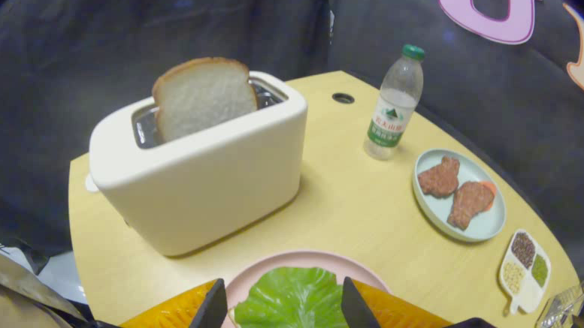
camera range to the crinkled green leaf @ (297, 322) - 18.5 cm
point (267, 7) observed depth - 57.7 cm
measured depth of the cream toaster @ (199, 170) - 19.5 cm
